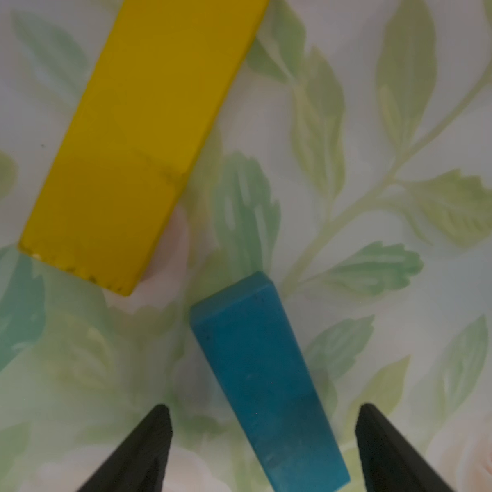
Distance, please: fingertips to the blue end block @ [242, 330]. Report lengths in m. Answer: 0.029 metres.
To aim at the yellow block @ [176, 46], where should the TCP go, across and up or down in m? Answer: Left 0.024 metres / up 0.100 metres.
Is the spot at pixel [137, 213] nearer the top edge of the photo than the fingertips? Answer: Yes.
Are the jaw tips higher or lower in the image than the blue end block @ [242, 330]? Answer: Lower.
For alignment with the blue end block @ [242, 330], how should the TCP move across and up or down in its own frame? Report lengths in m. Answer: Left 0.008 metres / up 0.028 metres.
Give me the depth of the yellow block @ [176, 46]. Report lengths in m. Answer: 0.072 metres.
